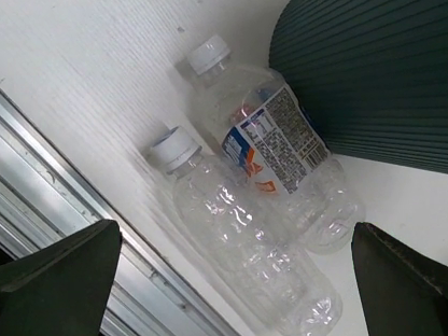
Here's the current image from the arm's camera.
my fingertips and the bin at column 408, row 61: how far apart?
13.3 centimetres
